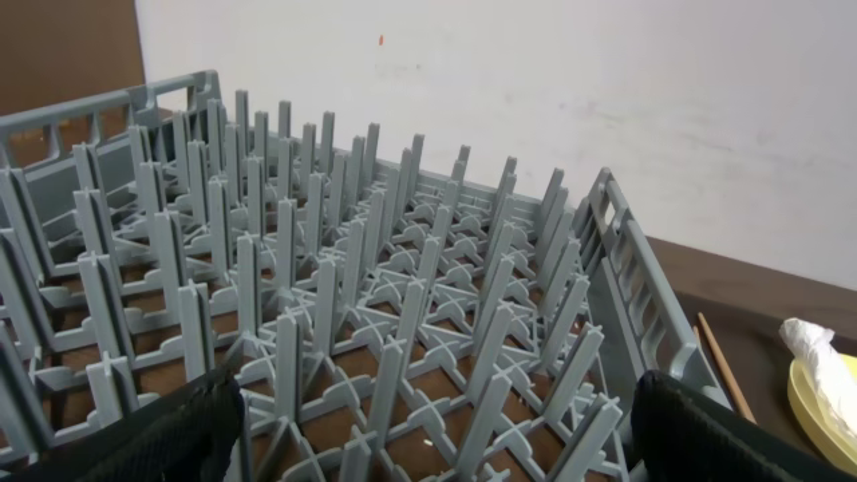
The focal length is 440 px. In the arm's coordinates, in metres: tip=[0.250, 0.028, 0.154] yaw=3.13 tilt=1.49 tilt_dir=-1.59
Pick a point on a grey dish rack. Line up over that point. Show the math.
Grey dish rack: at (224, 229)
Where the gripper would land: below the image
Gap right in the image ≈ -0.138 m
Gap up in the image ≈ 0.220 m
Image right, in the arm's axes = (cos(yaw), sin(yaw)) = (cos(3.13), sin(3.13)) = (-1.000, 0.012)
Image up, in the arm's axes = (-sin(yaw), cos(yaw)) = (-0.012, -1.000)
Move = gap right · image right + gap up · image up = -0.138 · (-1.000, 0.012) + 0.220 · (-0.012, -1.000) = (0.135, -0.222) m
Goal = tip + move = (0.250, 0.028) + (0.135, -0.222) = (0.385, -0.194) m
Distance to move = √(0.135² + (-0.222)²) = 0.260 m
Lined up to begin with (within 0.02 m)? 0.260 ≥ 0.02, so no
